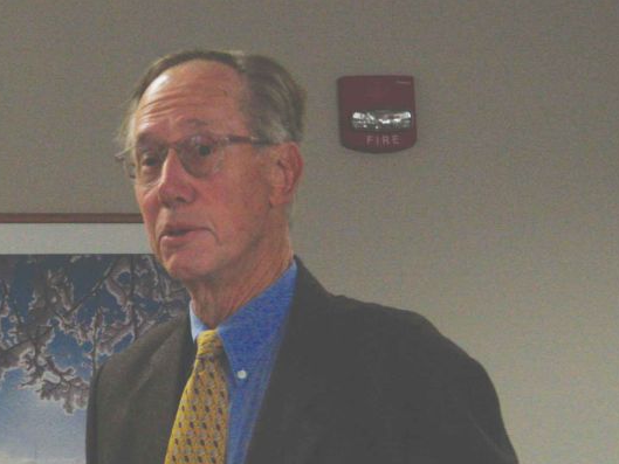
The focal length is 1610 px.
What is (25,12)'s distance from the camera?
10.9 ft

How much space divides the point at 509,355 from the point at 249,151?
74.3 inches

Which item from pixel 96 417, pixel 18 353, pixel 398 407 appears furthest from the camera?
pixel 18 353

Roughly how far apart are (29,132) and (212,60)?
5.36ft

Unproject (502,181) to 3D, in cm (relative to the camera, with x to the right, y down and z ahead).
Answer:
(42, -11, 353)

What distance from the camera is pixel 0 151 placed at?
10.7 feet

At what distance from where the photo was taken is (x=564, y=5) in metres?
3.64

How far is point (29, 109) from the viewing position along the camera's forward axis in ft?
10.8

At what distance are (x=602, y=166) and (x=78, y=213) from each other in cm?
116

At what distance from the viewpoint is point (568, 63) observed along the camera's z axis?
11.9ft

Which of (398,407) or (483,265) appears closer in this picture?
(398,407)

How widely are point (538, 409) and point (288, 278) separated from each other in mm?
1869

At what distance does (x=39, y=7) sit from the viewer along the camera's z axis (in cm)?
335

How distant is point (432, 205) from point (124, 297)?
703mm

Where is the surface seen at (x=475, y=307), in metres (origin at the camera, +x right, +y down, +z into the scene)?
(0.35, 0.16, 3.47)

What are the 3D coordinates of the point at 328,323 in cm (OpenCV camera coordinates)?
(2, 9, 162)

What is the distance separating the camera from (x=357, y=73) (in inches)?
138

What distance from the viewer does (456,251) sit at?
3.48 meters

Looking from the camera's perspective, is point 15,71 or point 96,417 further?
point 15,71

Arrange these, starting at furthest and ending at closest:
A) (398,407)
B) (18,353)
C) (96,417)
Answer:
(18,353), (96,417), (398,407)

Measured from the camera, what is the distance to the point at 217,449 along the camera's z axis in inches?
62.3

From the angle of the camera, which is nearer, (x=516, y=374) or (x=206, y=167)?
(x=206, y=167)

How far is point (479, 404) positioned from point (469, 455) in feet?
0.21
